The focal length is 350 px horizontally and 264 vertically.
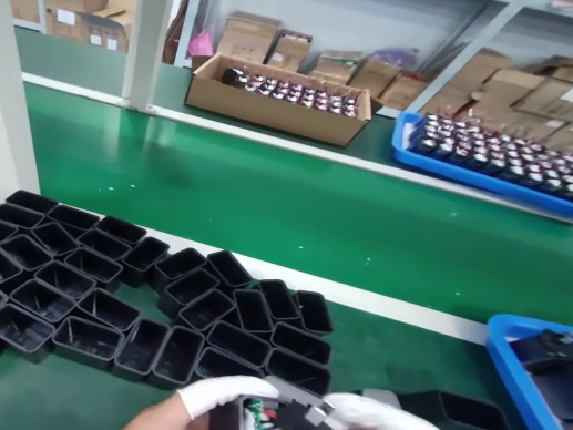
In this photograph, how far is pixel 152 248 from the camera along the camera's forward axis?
361mm

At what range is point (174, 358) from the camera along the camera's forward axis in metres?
0.322

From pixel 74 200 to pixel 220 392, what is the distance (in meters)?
0.390

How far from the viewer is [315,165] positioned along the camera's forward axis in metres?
0.828

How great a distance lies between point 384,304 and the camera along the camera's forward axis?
505 millimetres

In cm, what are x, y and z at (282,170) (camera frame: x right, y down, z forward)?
(-1.4, -12.3, 76.5)

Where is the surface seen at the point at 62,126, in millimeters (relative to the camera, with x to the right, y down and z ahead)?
(-423, -234, 583)

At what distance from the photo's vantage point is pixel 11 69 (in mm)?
245

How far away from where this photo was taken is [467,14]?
3.043 m

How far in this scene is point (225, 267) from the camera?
1.259 feet

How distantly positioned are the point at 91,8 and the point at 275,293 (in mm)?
3189

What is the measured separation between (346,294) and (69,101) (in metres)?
0.700

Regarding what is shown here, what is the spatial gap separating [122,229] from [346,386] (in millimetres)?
320

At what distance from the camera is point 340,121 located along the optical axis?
33.32 inches

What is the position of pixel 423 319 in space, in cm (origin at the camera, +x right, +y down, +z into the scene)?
(15.9, 17.4, 51.6)

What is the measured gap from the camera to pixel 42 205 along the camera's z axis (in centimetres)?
33.7

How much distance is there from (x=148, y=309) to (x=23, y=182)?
24.7cm
